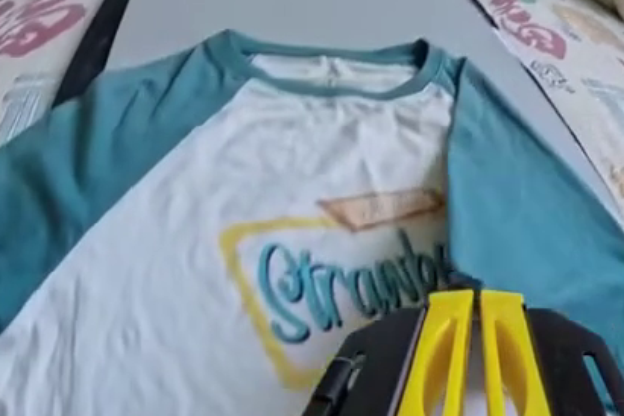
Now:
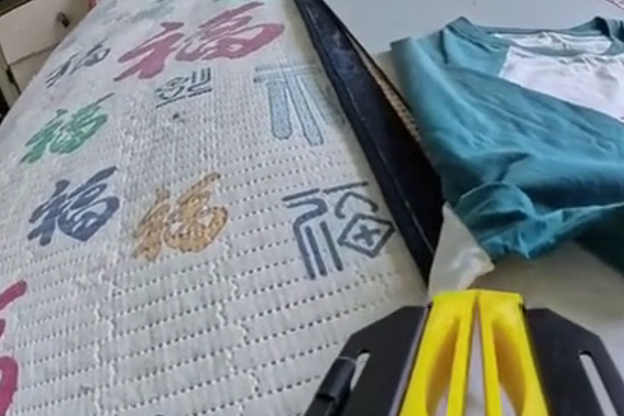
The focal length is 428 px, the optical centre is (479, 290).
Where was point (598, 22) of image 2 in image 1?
[422, 47]
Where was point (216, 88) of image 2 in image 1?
out of view
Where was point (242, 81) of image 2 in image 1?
out of view
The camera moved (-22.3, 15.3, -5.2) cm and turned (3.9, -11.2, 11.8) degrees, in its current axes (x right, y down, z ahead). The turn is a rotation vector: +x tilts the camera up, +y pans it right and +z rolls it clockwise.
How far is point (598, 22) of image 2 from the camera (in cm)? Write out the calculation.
Same point in image 1: (422, 47)
Lens distortion: too large to triangulate
Depth ≈ 58.4 cm
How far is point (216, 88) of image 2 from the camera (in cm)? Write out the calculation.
Same point in image 1: out of view, so can't triangulate
Depth ≈ 39.4 cm
